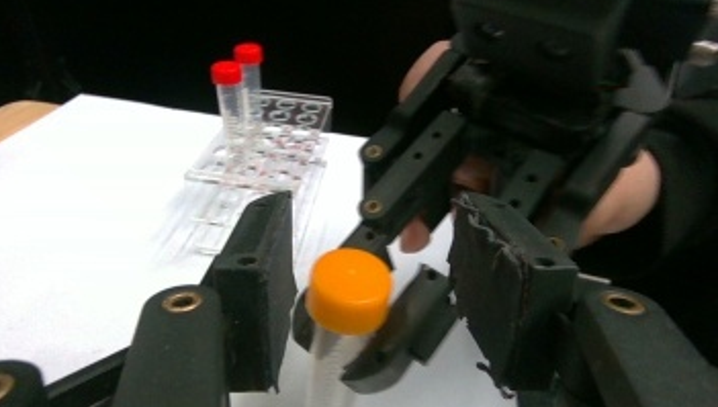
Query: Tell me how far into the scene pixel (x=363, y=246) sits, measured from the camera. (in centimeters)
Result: 14.2 centimeters
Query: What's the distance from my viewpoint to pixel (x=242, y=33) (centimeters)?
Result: 97.7 centimeters
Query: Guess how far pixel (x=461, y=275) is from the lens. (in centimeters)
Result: 9.7 centimeters
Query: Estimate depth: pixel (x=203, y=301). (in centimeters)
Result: 6.9 centimeters
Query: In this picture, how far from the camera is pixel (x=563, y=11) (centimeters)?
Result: 11.6 centimeters
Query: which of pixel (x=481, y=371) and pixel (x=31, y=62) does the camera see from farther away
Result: pixel (x=31, y=62)
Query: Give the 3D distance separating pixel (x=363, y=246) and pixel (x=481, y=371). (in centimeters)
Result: 18.6 centimeters
